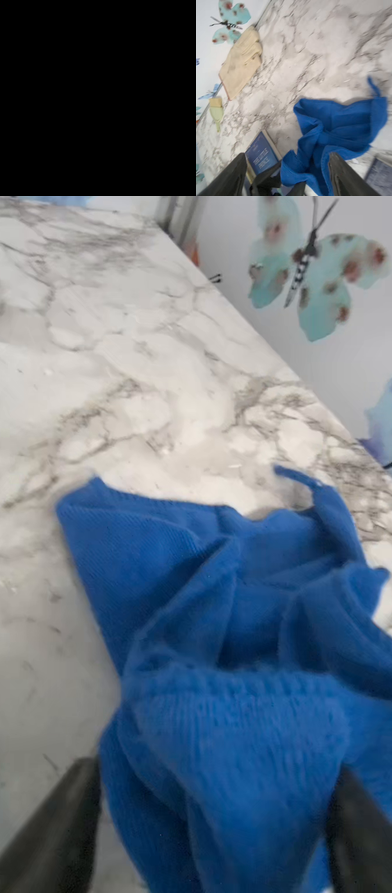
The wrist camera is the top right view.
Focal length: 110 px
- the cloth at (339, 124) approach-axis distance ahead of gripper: 11 centimeters
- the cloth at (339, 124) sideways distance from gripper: Right 10 centimeters
